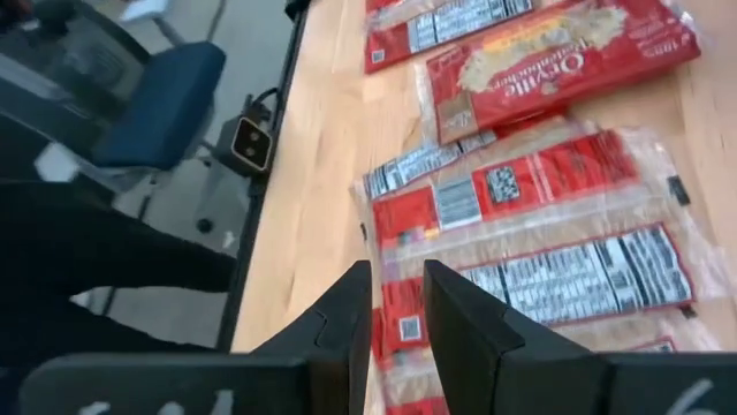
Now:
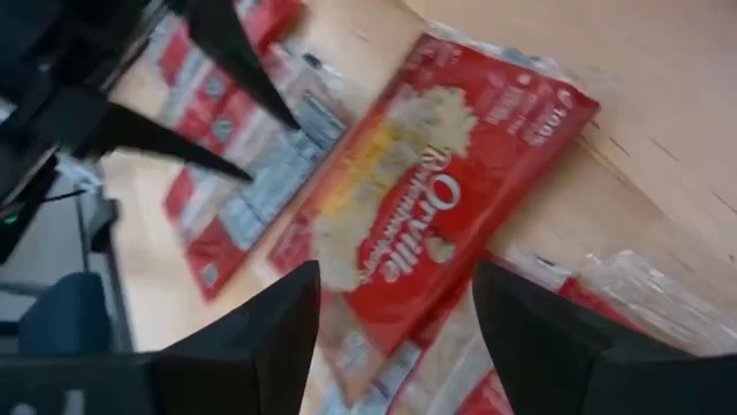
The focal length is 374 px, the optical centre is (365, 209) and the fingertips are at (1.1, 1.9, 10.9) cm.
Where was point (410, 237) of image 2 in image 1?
[534, 78]
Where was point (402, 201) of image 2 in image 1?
[542, 59]
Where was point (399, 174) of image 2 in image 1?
[550, 45]
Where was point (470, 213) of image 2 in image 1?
[580, 79]
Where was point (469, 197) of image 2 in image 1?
[585, 71]
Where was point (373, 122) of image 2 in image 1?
[554, 11]
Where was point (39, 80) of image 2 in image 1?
out of view
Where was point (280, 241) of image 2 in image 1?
[442, 55]
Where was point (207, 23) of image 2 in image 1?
out of view
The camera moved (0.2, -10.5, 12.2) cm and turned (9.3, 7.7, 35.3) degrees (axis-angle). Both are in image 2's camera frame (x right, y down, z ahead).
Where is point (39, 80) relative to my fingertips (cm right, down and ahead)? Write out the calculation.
Match in image 1: out of view, so can't triangulate
Depth by eye ≈ 14.0 cm
Right of the camera ≈ -12.4 cm
Down from the camera ≈ -4.9 cm
Offset = (right, down, depth) - fingertips = (-12.4, -4.9, 14.0) - (1.1, 1.9, 10.9) = (-13.5, -6.8, 3.1) cm
Would closing now pinch that exact spot? no
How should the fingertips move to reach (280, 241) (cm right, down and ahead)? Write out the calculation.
Match in image 1: (442, 55)
Lens distortion: small
Without the rotation = (442, 55) rotated by (-9.3, -7.7, -35.3) degrees = (312, 119)
Disparity in y = 119 - 241 = -122 px
Pixels from centre = 119 - 209 = -90 px
Depth = (focal length · move down - pixels from centre · move ahead) / disparity = (374 · (-10.5) - (-90) · 12.2) / (-122) = (-3927 - (-1098)) / (-122) = -2829 / (-122) = 23.2 cm
Right of the camera = (x - centre x) · depth / focal length = (280 - 365) · 23.2 / 374 = -5.3 cm
Down from the camera = (y - centre y) · depth / focal length = (241 - 209) · 23.2 / 374 = 2.0 cm
Offset = (right, down, depth) - fingertips = (-5.3, 2.0, 23.2) - (1.1, 1.9, 10.9) = (-6.4, 0.1, 12.3) cm
Would closing now pinch that exact spot? no
